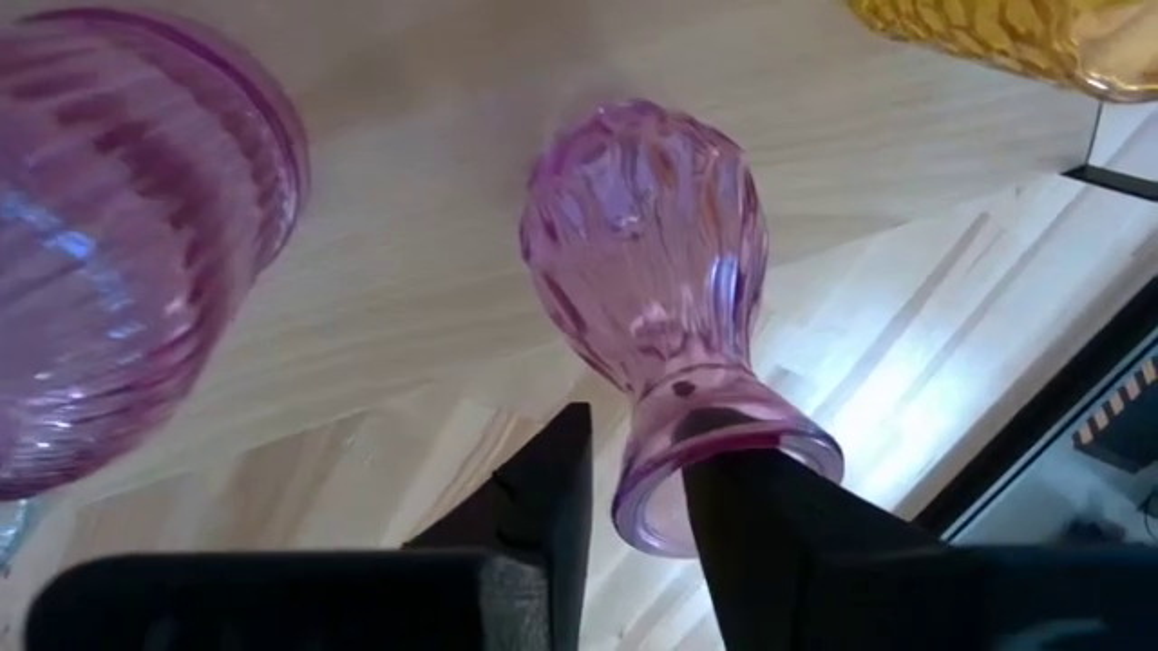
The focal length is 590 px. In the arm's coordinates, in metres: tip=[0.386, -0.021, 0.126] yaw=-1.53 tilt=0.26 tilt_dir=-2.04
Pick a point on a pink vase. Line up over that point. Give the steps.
Pink vase: pixel (154, 172)
Going straight down, the gripper lands at: (560, 253)
Offset right in the image ≈ -0.075 m
Offset up in the image ≈ 0.046 m
Image right, in the arm's axes = (cos(yaw), sin(yaw)) = (cos(-1.53), sin(-1.53)) = (0.041, -0.999)
Image up, in the arm's axes = (-sin(yaw), cos(yaw)) = (0.999, 0.041)
Move = offset right * image right + offset up * image up = -0.075 * (0.041, -0.999) + 0.046 * (0.999, 0.041) = (0.043, 0.077) m
Target = tip + move = (0.386, -0.021) + (0.043, 0.077) = (0.429, 0.056) m
Length of the move = sqrt(0.043^2 + 0.077^2) = 0.088 m
Lined up before moving (within 0.02 m)? 0.088 >= 0.02, so no
